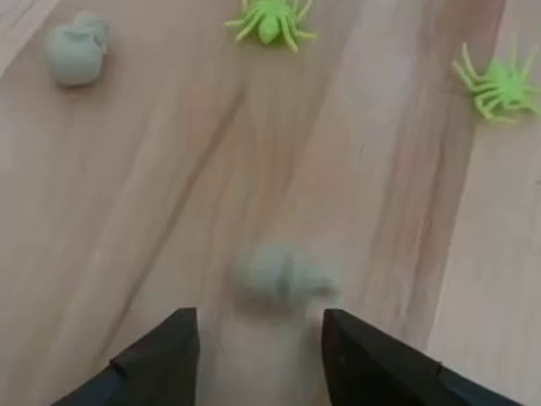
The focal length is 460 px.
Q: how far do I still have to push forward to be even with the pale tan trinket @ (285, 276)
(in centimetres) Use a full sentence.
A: Along the tool axis, the pale tan trinket @ (285, 276) sits beyond the tool tip by 1.7 cm.
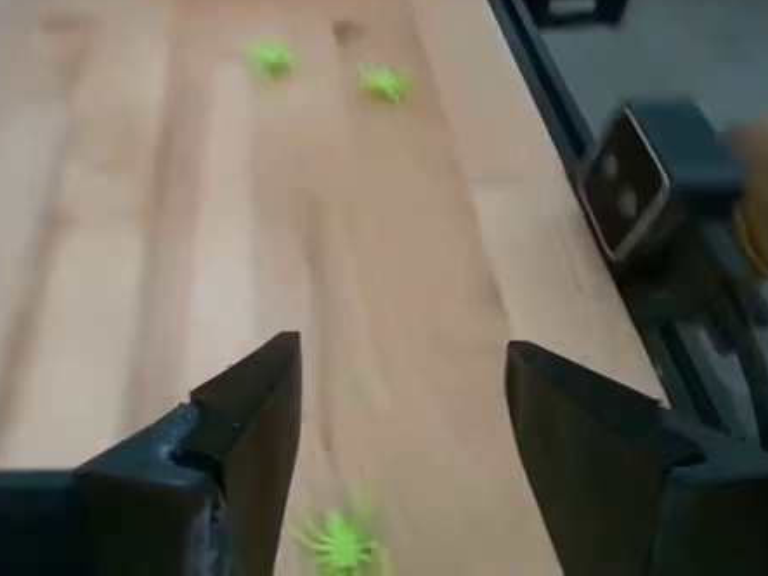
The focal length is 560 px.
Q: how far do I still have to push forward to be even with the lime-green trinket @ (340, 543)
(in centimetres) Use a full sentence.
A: Along the tool axis, the lime-green trinket @ (340, 543) sits beyond the tool tip by 2.3 cm.
